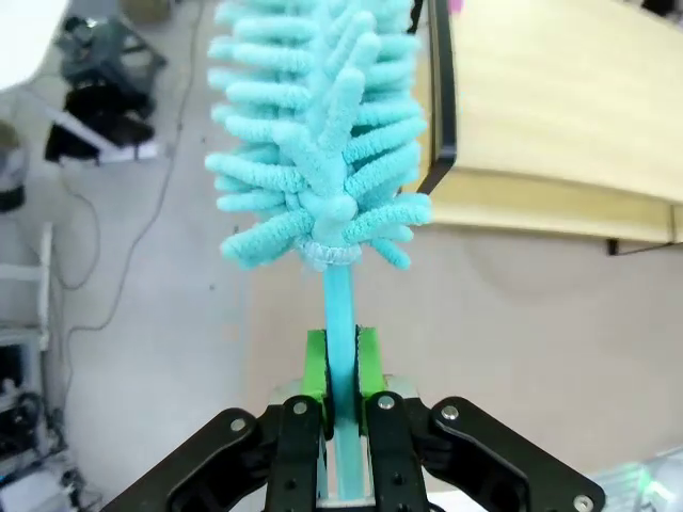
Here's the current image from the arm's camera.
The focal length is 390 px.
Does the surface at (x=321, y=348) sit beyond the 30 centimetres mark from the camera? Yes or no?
No.
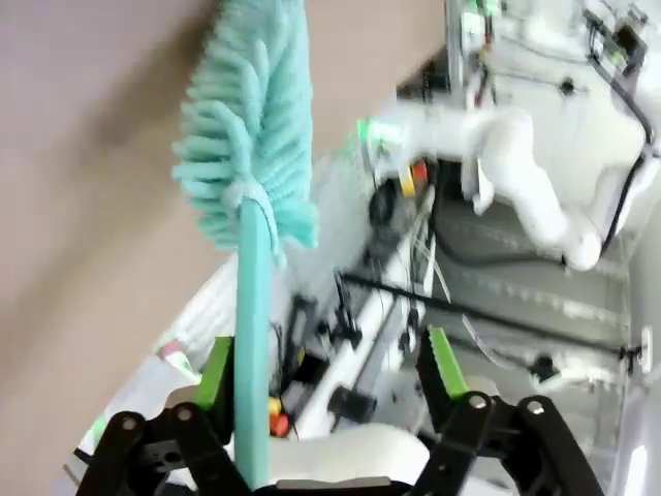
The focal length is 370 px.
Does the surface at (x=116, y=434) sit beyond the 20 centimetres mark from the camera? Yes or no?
No.
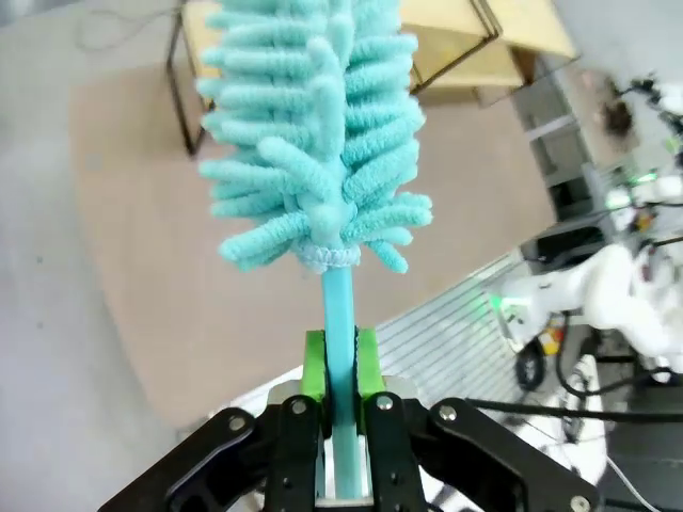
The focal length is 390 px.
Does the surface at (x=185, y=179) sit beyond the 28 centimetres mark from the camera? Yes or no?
Yes.
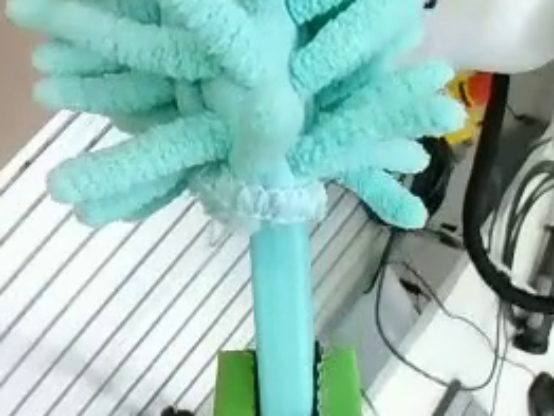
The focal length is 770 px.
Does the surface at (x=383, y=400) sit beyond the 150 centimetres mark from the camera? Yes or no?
No.
